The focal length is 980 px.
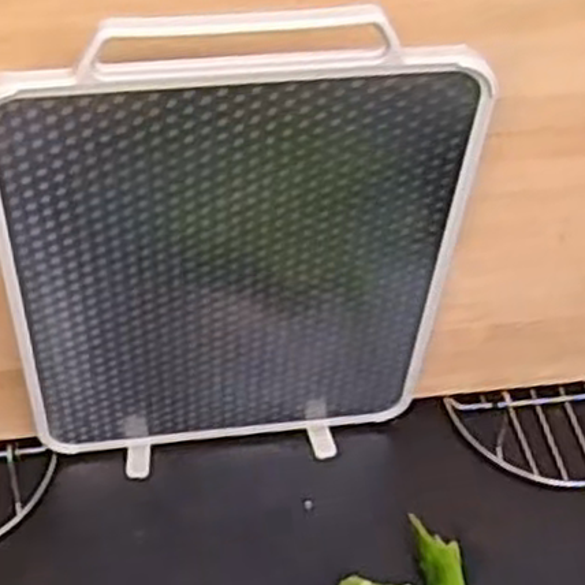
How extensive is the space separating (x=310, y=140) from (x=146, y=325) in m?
0.189

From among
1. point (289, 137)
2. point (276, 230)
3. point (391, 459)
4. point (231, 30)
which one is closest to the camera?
point (231, 30)

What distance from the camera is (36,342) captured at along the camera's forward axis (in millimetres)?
646

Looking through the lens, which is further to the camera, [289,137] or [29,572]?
[29,572]

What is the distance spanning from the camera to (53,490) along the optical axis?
0.741m

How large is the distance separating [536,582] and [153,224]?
39.0 cm

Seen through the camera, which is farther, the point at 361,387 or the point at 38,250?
the point at 361,387

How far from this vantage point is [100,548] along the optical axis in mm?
719

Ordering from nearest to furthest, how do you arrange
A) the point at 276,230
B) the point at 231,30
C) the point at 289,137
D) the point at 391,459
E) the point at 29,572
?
the point at 231,30
the point at 289,137
the point at 276,230
the point at 29,572
the point at 391,459

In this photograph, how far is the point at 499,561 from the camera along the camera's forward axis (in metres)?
0.743

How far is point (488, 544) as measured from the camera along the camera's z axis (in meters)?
0.748

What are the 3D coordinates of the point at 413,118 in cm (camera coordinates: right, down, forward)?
(6.8, -9.8, 55.2)

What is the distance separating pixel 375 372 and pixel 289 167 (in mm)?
234

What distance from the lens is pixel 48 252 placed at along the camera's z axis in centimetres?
58.4

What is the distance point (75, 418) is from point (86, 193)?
233 millimetres

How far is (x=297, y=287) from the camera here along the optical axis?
0.654 metres

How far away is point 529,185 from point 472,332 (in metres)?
0.129

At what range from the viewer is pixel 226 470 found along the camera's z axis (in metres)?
0.761

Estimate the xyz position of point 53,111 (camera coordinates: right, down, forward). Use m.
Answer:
(-0.125, -0.095, 0.504)

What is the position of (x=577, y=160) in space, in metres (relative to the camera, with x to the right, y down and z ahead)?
(0.199, -0.093, 0.695)

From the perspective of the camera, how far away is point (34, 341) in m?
0.645

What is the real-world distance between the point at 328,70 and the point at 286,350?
0.250 meters
